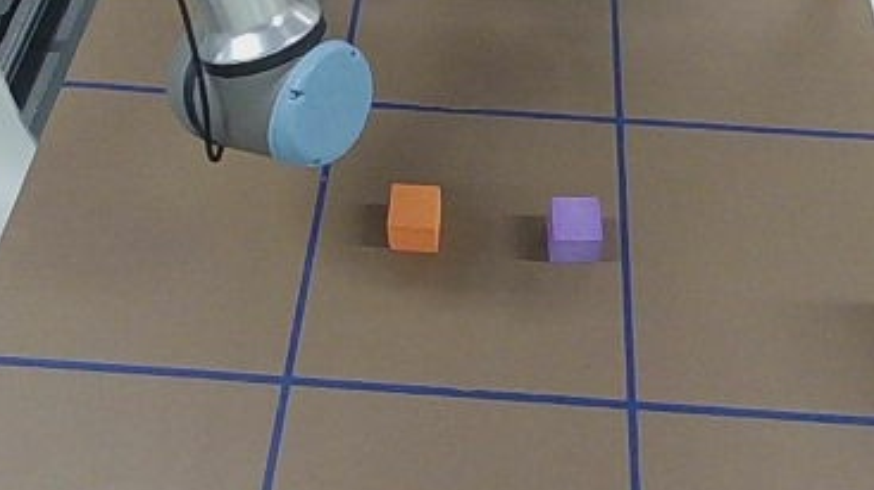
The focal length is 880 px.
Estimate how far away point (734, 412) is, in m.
0.999
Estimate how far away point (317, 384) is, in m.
1.016
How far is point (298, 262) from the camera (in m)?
1.105
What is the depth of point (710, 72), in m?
1.282
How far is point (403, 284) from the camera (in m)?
1.090
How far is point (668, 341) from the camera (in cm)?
104.6
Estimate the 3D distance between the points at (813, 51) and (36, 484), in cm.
116.0
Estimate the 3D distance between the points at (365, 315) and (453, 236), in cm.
15.2
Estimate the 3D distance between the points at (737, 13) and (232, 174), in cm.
78.9
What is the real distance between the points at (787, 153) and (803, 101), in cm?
9.9
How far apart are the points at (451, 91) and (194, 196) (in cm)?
38.1
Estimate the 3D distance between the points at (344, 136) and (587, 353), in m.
0.430
